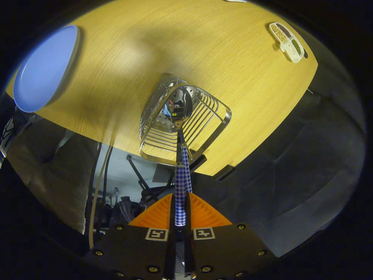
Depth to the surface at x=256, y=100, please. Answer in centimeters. 25.2cm from the camera.
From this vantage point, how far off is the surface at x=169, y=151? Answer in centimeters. 30.1cm from the camera.
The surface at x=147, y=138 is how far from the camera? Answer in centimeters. The depth is 25.3cm.
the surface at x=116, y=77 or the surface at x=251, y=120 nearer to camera The nearer one is the surface at x=116, y=77.
